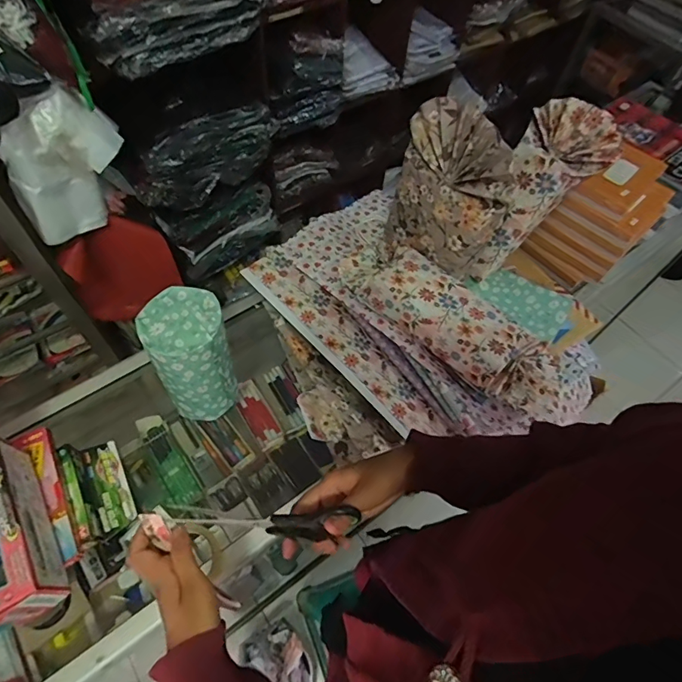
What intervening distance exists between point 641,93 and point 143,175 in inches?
53.32

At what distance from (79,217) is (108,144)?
209 mm

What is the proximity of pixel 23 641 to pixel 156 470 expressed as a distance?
31.1 centimetres

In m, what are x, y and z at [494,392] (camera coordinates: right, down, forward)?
(0.230, 0.076, 0.693)

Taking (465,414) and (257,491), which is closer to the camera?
(465,414)

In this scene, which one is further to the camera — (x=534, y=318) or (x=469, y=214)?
(x=534, y=318)

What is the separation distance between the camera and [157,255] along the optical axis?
1.25 m

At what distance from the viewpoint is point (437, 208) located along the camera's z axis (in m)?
0.72

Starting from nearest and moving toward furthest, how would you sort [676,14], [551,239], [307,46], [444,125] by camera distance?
[444,125], [551,239], [307,46], [676,14]

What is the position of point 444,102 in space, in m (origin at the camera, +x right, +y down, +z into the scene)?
(0.146, -0.336, 0.633)

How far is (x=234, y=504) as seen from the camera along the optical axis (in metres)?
0.84

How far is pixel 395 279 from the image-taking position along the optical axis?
740 millimetres

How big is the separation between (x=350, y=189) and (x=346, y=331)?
49.89 inches

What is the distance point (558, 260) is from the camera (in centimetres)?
87.5

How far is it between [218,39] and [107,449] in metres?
0.88

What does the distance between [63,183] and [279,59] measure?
62.1 cm

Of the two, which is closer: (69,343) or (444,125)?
(444,125)

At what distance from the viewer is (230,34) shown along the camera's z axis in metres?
0.97

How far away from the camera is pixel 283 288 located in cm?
80.2

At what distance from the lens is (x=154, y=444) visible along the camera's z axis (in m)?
0.89

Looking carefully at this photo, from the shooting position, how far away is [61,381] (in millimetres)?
1541

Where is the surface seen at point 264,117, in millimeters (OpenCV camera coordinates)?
(-208, -612, 1209)

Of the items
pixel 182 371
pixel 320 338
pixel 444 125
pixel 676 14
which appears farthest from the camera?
pixel 676 14
